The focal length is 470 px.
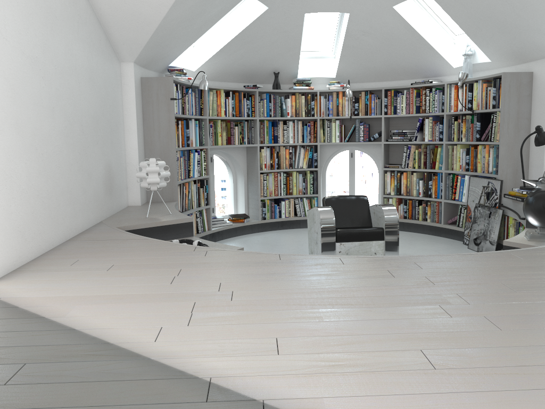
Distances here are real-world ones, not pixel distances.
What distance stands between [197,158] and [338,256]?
3.52m

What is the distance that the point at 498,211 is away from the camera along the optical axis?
5271 mm

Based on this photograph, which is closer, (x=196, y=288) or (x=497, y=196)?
(x=196, y=288)

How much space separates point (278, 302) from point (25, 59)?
6.88 feet

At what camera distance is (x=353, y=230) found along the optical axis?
15.7 ft

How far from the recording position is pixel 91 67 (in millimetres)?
3923

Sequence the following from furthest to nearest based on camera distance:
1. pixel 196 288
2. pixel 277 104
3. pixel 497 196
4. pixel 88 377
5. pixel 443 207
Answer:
pixel 277 104
pixel 443 207
pixel 497 196
pixel 196 288
pixel 88 377

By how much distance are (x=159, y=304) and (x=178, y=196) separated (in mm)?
3562

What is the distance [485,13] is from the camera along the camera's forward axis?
192 inches

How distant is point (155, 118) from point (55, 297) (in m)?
3.28

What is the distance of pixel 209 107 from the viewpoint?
6150 millimetres

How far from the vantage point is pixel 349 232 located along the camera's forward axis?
15.7 feet

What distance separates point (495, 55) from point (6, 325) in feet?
18.5

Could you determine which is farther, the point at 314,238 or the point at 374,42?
the point at 374,42

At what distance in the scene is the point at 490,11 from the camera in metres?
4.79

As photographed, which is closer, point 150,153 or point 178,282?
point 178,282

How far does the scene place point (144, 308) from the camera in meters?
1.99

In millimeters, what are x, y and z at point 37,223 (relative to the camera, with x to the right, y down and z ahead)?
(-1443, 203, 2898)

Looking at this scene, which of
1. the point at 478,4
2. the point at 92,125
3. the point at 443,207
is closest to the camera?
the point at 92,125

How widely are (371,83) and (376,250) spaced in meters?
3.21

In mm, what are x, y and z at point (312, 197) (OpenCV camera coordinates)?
(626, 109, 7348)

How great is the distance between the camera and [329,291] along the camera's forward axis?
2157 mm

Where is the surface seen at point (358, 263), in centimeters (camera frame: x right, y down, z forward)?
(48, 40, 261)
